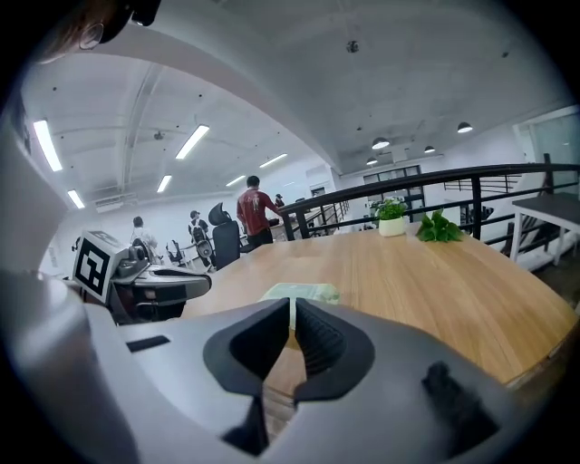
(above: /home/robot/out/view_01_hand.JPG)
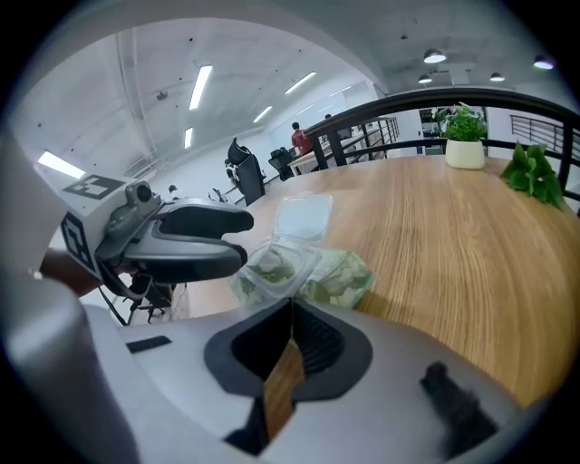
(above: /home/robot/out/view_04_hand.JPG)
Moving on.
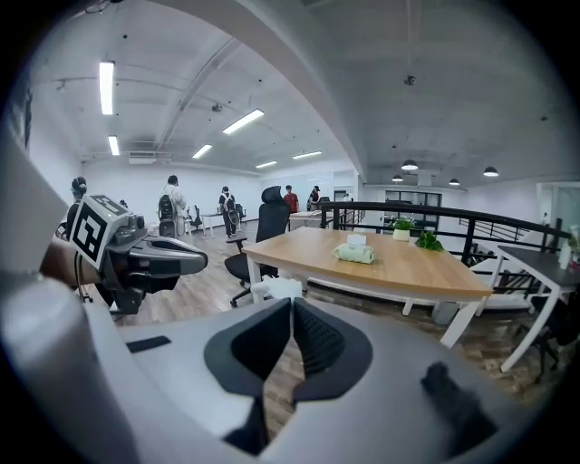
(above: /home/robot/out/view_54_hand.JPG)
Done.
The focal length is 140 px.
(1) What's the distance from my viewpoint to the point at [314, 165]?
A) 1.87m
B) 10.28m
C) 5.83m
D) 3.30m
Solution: C
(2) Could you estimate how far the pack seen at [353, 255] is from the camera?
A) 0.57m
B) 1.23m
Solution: A
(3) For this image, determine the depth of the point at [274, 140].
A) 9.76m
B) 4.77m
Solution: B
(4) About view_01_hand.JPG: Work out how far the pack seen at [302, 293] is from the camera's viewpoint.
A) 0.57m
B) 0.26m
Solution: B
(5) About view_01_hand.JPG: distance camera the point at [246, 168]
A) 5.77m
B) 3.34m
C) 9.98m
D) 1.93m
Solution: A
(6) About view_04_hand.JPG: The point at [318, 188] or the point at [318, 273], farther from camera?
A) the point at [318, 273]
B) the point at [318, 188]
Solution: B
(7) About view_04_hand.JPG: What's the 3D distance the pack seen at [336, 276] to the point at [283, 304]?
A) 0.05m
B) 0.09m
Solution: A
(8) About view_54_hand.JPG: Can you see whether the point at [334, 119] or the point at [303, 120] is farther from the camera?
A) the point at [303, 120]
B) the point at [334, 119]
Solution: A
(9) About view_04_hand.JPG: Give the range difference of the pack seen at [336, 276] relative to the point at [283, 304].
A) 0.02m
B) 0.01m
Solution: A
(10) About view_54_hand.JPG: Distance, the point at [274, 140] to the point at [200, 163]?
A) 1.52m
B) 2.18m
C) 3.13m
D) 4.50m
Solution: C
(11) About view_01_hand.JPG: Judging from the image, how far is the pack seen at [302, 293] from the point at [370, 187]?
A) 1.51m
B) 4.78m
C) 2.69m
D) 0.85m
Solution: D
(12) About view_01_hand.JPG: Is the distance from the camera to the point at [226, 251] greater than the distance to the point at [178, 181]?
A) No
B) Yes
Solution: A
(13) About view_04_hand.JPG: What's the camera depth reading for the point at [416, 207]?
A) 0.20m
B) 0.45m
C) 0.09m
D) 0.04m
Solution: A
